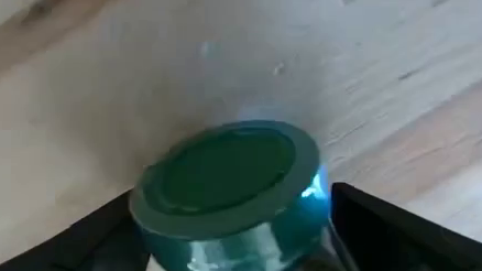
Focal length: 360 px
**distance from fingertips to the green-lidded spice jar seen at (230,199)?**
About 3 centimeters straight-line.

